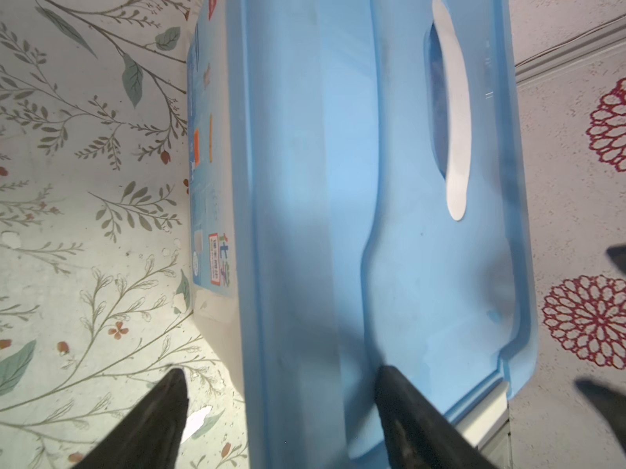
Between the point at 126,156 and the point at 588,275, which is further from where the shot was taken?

the point at 588,275

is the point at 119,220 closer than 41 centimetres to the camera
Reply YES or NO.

YES

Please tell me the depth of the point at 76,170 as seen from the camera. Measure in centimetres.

17.5 centimetres

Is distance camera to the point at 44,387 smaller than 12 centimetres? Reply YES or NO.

NO

